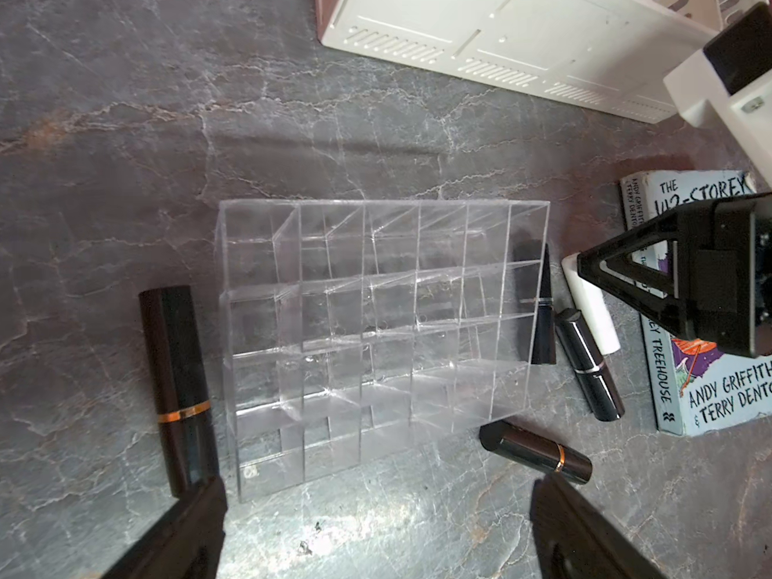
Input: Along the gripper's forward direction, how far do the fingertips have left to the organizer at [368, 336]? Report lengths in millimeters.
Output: 113 millimeters
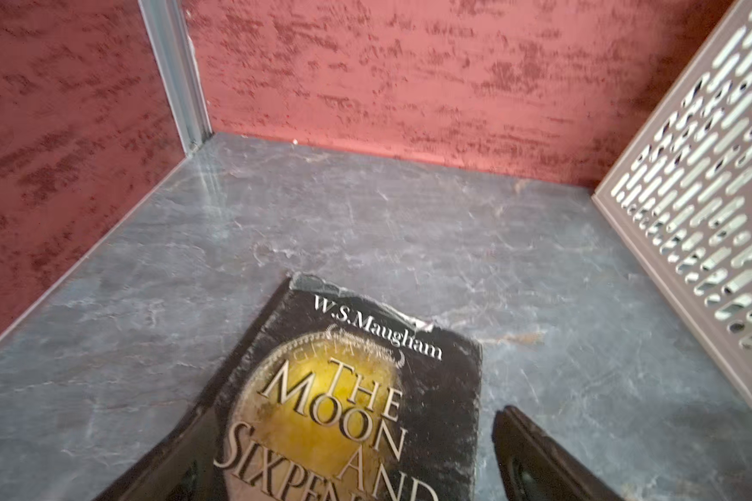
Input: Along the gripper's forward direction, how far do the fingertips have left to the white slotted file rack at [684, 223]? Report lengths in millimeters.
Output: 190 millimeters
